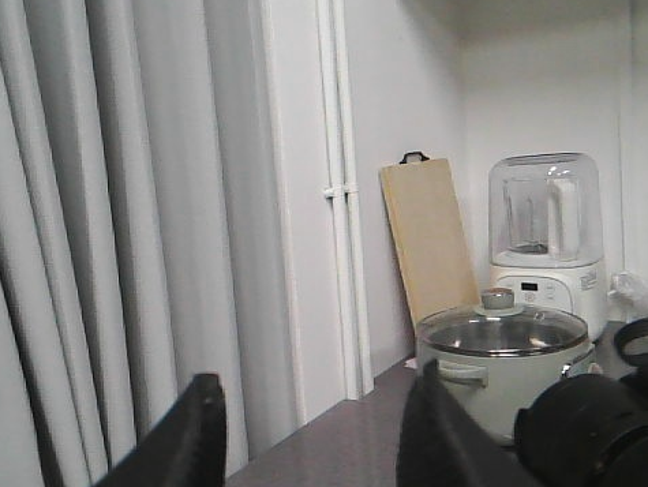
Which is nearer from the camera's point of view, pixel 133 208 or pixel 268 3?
pixel 133 208

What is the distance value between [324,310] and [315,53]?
0.40m

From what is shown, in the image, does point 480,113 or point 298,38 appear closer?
point 298,38

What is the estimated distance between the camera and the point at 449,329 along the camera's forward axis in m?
0.97

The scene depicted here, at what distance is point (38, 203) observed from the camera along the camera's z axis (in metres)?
0.66

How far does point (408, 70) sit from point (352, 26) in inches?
7.96

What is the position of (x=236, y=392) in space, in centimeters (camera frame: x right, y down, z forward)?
(-11.7, 19.8, 90.1)

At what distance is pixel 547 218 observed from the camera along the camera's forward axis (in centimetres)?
126.4

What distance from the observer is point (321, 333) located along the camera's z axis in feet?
3.47

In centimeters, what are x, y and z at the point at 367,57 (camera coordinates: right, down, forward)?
(7.5, -32.1, 115.9)

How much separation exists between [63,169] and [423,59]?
838 mm

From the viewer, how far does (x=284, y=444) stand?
963mm

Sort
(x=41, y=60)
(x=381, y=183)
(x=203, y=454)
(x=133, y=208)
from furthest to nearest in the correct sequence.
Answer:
(x=381, y=183)
(x=133, y=208)
(x=41, y=60)
(x=203, y=454)

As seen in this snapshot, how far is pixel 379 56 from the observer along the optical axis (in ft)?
3.92

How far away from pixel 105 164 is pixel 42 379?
9.47 inches

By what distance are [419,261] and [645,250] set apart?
0.49 metres

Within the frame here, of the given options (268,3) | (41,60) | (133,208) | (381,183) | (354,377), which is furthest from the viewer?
(381,183)

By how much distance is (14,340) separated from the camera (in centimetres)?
65.8

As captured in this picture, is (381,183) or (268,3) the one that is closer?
(268,3)

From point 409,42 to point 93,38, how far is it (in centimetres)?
71.1

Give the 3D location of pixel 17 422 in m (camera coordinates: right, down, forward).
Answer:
(-0.297, 0.173, 0.657)

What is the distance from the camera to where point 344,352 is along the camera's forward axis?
3.629 ft

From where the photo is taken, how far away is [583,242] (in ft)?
4.01
